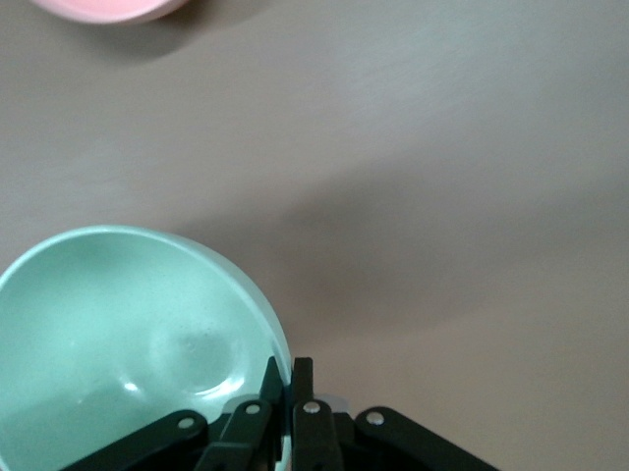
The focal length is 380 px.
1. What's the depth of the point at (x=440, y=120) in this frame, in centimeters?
26.6
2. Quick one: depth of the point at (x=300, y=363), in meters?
0.151
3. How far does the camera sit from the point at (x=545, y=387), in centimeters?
31.0
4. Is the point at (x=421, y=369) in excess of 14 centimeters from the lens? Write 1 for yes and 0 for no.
1
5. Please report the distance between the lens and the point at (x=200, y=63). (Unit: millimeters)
267
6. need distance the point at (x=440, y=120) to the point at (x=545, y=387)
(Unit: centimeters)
23.4
